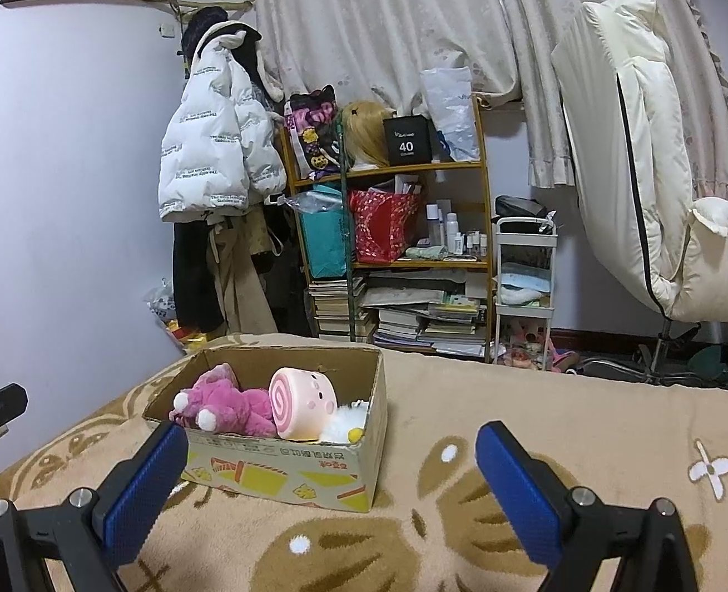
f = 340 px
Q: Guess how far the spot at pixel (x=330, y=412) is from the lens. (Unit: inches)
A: The spot at pixel (x=330, y=412) sits about 12.7 inches away.
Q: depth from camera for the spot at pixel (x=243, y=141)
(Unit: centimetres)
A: It's 100.7 centimetres away.
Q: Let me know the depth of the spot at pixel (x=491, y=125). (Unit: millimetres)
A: About 1134 millimetres.
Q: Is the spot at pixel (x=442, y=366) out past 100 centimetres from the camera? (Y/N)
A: N
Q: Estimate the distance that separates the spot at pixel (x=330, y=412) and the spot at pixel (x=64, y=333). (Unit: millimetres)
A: 1221 millimetres or so.
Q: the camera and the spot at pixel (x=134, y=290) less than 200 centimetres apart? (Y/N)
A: Y
